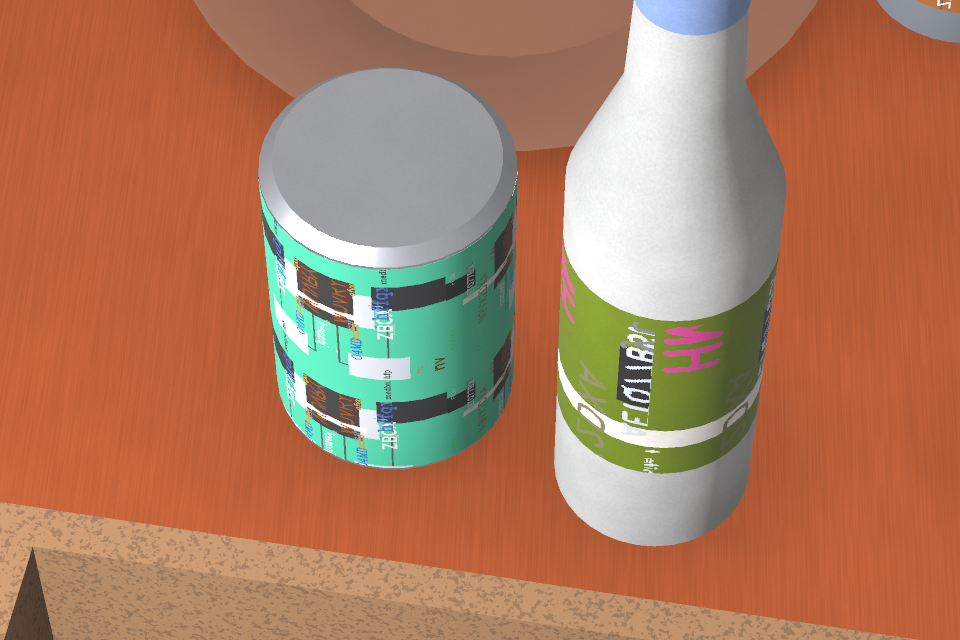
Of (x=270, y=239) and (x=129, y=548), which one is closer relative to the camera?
(x=129, y=548)

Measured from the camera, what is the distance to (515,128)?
3.213 ft

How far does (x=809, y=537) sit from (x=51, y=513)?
251mm

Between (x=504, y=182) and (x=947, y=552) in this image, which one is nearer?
(x=504, y=182)

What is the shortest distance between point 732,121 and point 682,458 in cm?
13.1

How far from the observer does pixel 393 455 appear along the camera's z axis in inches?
35.62

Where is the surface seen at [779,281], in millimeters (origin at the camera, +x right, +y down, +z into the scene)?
(96, -12, 959)

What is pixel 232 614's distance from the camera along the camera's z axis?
769mm

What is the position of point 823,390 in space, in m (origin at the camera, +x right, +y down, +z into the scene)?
(0.108, 0.022, 0.934)

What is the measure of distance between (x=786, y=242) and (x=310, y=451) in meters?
0.173

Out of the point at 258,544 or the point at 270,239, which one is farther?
the point at 270,239

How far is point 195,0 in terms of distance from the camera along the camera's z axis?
1011mm

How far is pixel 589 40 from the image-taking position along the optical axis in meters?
1.015

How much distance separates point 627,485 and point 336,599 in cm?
14.8

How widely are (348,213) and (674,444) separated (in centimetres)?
11.5

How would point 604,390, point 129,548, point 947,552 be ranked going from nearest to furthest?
point 129,548 → point 604,390 → point 947,552

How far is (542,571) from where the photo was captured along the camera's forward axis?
89.4 centimetres

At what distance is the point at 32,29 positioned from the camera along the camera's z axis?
1023mm

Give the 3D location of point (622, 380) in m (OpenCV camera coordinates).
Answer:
(0.040, 0.017, 0.835)

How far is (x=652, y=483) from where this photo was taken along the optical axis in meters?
0.872

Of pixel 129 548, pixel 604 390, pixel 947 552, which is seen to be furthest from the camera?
pixel 947 552

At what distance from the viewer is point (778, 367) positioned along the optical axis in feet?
3.081

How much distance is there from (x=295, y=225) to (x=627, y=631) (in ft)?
0.539
